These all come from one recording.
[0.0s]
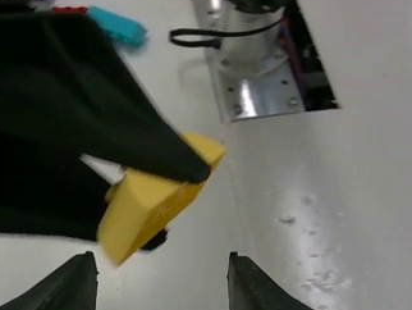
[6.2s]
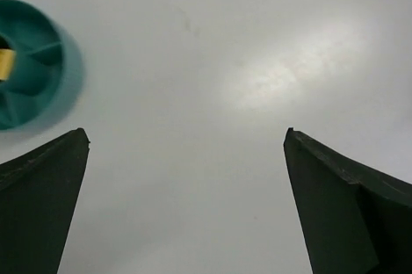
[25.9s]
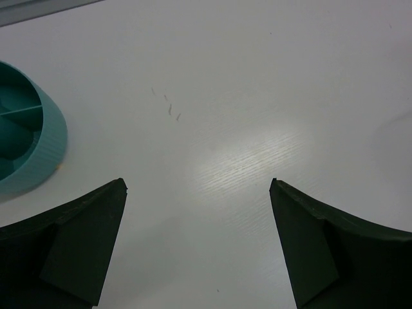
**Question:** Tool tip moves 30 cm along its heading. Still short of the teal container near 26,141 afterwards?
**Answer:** No.

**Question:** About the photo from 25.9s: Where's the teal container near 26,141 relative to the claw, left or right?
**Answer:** Left.

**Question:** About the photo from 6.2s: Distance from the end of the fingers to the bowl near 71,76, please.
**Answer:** Approx. 28.3 cm.

